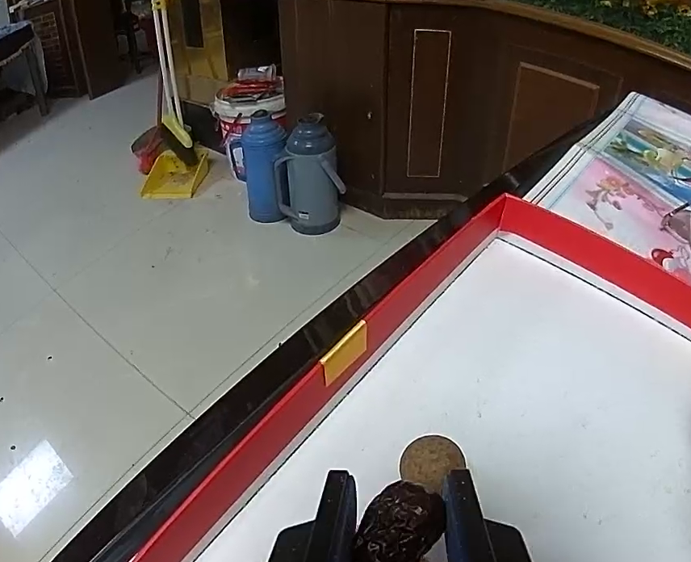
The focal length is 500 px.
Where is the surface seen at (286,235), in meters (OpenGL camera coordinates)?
(-0.186, 0.146, -1.578)

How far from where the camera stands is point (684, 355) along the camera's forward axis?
0.661ft

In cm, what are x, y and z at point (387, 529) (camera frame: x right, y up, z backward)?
(0.9, -5.8, -10.7)

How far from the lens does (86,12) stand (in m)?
2.651

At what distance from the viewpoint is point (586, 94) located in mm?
1100

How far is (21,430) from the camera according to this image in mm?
1070

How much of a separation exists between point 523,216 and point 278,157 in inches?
50.92

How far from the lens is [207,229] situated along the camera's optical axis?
1.634 m

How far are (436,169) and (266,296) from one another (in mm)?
639

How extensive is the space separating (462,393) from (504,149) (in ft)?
4.297

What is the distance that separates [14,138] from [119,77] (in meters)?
0.850

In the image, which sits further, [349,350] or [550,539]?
[349,350]

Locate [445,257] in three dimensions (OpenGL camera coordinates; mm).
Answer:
(44, 11, -218)

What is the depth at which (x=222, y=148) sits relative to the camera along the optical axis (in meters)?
1.906

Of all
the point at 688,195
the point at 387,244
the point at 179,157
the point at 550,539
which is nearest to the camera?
the point at 550,539

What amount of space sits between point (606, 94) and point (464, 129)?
0.449 m

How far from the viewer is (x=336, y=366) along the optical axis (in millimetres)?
174

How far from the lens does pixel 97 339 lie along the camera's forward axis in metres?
1.285

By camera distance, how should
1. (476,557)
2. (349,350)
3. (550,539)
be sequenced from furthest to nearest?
(349,350) > (550,539) > (476,557)

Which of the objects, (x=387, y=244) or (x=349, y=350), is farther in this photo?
(x=387, y=244)

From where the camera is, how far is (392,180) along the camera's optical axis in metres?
1.516

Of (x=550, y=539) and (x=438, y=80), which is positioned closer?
(x=550, y=539)

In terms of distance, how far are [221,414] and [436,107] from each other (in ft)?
4.356
